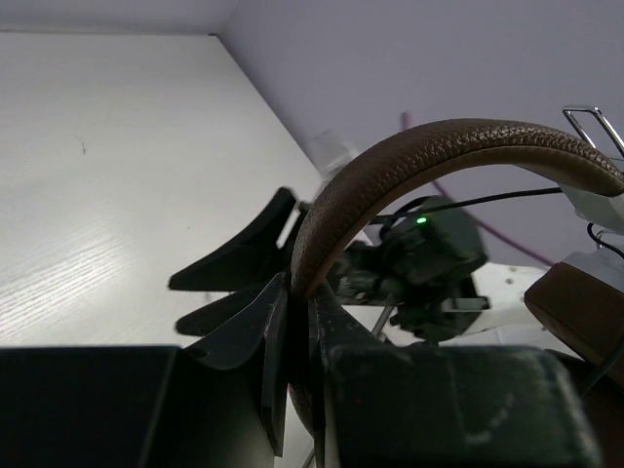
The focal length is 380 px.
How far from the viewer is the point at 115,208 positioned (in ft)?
1.627

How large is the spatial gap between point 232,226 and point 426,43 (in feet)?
1.573

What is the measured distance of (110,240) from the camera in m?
0.471

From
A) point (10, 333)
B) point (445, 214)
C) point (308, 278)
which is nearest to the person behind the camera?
point (308, 278)

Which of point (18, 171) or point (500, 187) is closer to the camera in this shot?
point (18, 171)

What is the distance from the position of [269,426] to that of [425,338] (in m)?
0.323

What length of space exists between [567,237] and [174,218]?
701 millimetres

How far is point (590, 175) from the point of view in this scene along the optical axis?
121mm

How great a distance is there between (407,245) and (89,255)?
36.8cm

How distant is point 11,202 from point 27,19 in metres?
0.295

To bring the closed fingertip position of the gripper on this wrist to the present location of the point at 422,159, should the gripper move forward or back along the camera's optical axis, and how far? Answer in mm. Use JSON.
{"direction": "back", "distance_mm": 41}

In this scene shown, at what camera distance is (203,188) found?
61.4 cm

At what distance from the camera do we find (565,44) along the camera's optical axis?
23.52 inches

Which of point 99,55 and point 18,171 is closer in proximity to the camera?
point 18,171

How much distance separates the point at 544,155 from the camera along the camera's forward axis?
11.3 centimetres

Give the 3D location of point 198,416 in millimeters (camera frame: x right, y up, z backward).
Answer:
(-14, -21, -44)

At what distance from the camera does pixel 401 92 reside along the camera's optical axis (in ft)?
2.435

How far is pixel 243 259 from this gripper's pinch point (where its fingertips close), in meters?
0.170

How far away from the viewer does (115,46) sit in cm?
62.8

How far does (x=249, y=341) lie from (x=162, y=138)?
1.972 ft

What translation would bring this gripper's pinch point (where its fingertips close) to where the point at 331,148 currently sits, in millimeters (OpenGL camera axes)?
(17, 80, -120)

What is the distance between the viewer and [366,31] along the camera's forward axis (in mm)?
725

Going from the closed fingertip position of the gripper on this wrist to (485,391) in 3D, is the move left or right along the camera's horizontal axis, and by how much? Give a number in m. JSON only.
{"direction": "right", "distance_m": 0.020}

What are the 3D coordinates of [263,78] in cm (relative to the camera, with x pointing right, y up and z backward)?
(-11.6, 36.5, -86.2)

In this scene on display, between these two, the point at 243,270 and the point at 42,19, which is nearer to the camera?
the point at 243,270

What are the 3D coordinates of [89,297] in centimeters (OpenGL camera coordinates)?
(-25.3, -6.5, -42.4)

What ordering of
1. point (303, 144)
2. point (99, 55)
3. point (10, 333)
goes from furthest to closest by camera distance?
point (303, 144) > point (99, 55) > point (10, 333)
